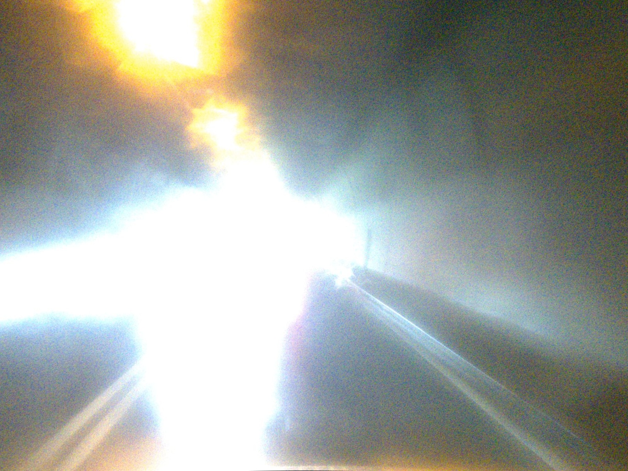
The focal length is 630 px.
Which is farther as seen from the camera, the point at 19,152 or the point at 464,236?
the point at 19,152

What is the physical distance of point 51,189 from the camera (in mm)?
18098

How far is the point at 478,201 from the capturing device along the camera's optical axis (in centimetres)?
1194

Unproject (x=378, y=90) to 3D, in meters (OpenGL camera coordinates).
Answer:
(1.66, 3.53, -16.23)

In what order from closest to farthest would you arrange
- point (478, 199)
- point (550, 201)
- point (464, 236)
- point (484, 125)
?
point (550, 201) < point (484, 125) < point (478, 199) < point (464, 236)

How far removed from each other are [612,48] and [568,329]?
10.6ft

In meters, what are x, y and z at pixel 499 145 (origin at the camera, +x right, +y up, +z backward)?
(3.10, 1.44, -10.65)

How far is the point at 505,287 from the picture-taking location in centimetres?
1020

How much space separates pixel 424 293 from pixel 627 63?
29.2ft

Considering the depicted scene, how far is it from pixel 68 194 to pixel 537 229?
15206 millimetres

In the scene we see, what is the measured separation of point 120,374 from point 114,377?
0.13 metres

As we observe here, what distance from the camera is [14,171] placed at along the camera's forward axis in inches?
616

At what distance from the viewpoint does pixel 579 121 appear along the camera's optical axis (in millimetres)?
7845

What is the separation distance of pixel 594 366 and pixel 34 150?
47.7 feet

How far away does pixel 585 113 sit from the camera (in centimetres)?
772

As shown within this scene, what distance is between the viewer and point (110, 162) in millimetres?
22983

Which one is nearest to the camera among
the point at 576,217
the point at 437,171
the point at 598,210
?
the point at 598,210

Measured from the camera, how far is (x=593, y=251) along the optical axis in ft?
24.7

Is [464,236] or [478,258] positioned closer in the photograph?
[478,258]

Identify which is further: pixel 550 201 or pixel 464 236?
pixel 464 236

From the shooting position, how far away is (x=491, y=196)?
11129 millimetres

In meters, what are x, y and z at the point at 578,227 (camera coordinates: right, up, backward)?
(3.27, 0.10, -7.92)

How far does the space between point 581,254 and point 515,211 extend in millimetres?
2469
